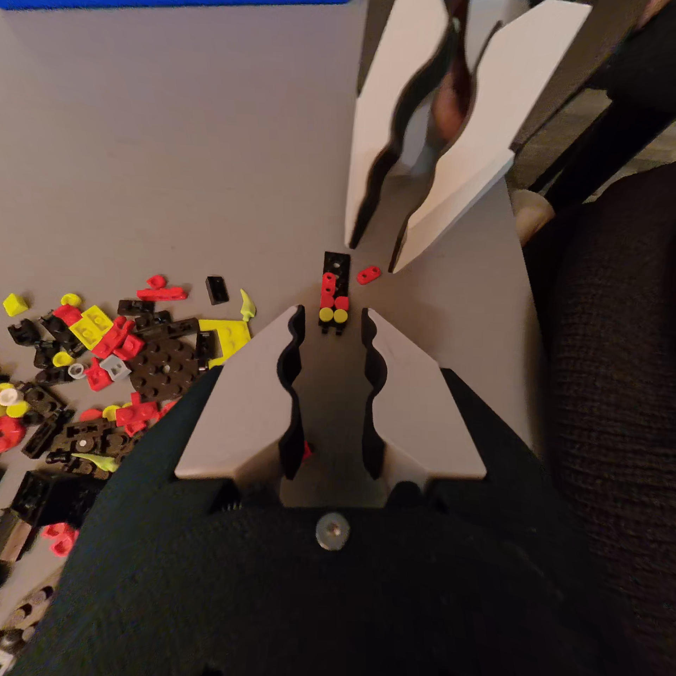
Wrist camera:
Camera distance of the spot at pixel [315, 11]?
I'd say 24.7 cm.
Camera distance of the spot at pixel [275, 362]?
I'd say 9.6 cm.
Camera distance of the spot at pixel [590, 262]?
I'd say 16.1 cm.
Camera distance of the spot at pixel [568, 4]?
I'd say 9.0 cm.
Camera distance of the spot at pixel [26, 253]?
I'd say 15.5 cm.
Camera distance of the spot at pixel [428, 389]?
I'd say 8.5 cm.
So how far away from us is the spot at pixel [421, 51] in this picture?
11.2 cm or so.
